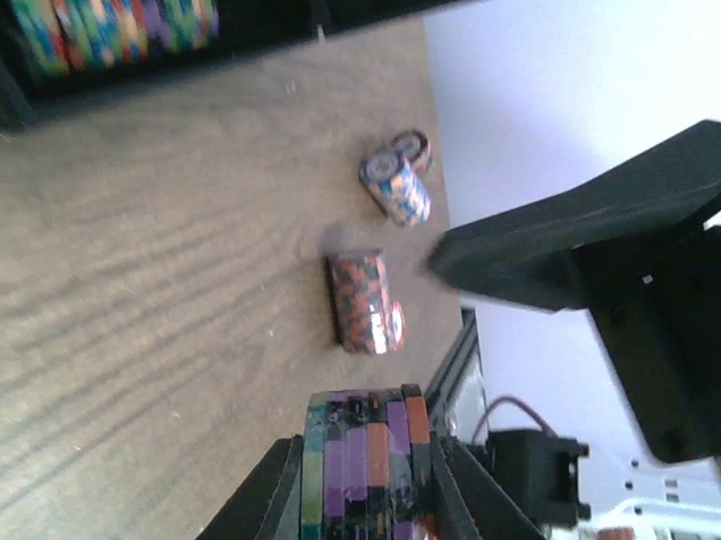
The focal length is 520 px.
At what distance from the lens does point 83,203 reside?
7.91 inches

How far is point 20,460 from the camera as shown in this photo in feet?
0.568

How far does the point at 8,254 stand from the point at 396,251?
359mm

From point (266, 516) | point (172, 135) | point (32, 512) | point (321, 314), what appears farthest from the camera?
point (321, 314)

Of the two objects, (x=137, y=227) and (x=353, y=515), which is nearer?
(x=353, y=515)

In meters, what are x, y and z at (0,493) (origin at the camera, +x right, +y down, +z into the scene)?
(-0.118, 0.073, 0.167)

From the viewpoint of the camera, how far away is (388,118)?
1.637 ft

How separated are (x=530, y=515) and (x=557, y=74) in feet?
1.620

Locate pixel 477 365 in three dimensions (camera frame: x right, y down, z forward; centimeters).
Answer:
(17.2, 14.0, 75.9)

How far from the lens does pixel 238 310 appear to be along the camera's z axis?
28.2cm

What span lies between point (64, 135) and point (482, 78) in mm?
563

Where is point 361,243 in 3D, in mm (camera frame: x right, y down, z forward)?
(1, -22, 427)

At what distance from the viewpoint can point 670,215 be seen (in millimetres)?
121

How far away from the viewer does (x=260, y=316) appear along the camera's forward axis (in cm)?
29.9

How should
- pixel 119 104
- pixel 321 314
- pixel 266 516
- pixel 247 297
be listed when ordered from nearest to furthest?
pixel 266 516 → pixel 119 104 → pixel 247 297 → pixel 321 314

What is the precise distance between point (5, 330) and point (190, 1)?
0.140 meters

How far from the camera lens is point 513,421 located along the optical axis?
794 mm

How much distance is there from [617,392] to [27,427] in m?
0.735

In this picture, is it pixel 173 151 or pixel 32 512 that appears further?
pixel 173 151

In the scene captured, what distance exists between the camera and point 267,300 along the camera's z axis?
30.7 centimetres

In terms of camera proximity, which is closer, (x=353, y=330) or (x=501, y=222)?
(x=501, y=222)

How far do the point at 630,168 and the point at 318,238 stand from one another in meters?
0.262

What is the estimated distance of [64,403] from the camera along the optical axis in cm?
18.9
